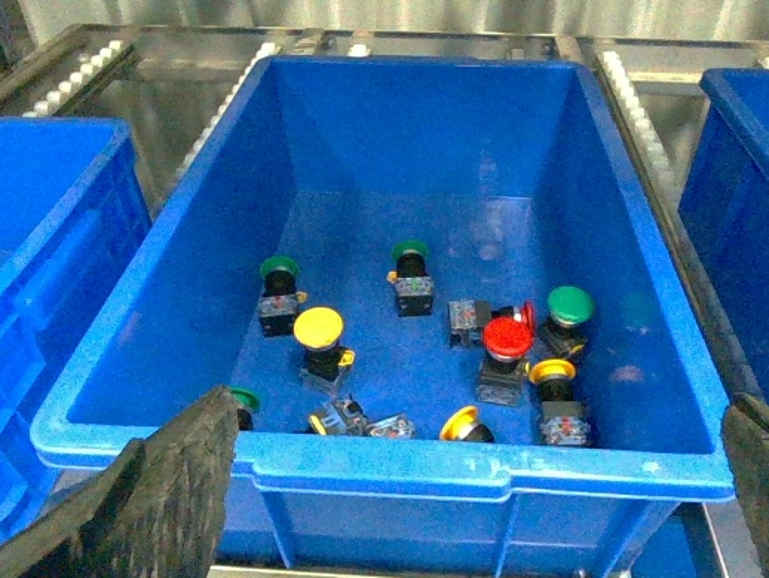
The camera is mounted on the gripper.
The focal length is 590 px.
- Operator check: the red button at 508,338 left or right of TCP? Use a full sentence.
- For alignment with the red button at 508,338, the direction of travel is right.
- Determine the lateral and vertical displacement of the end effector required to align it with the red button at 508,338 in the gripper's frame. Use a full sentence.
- To center the red button at 508,338 on the tool axis, the gripper moves 66 millimeters right and 221 millimeters down.
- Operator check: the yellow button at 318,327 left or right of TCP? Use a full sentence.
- For alignment with the yellow button at 318,327, the direction of travel is left.
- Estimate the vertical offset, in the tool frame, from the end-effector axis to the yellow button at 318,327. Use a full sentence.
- The up/down offset of the yellow button at 318,327 from the tool axis, in the tool frame, is 221 millimeters down.
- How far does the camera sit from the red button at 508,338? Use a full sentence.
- Seen from the camera, the red button at 508,338 lies at a depth of 494 millimeters.
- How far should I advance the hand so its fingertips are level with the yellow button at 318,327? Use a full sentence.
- Depth-wise, along the approach, the yellow button at 318,327 lies in front of the fingers by 341 millimeters.
